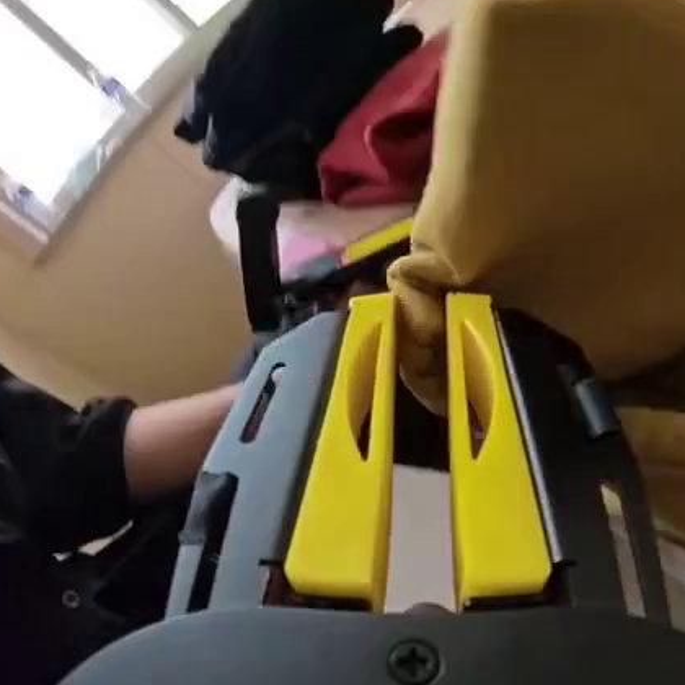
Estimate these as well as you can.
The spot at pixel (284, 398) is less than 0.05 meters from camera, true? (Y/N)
N
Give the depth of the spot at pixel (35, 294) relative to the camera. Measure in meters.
1.378 meters
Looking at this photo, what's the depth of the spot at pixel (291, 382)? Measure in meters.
0.094 meters
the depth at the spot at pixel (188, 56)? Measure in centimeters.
136.0 centimeters
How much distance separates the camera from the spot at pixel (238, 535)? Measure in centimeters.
7.0 centimeters
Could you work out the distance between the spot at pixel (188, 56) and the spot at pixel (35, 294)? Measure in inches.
37.3 inches
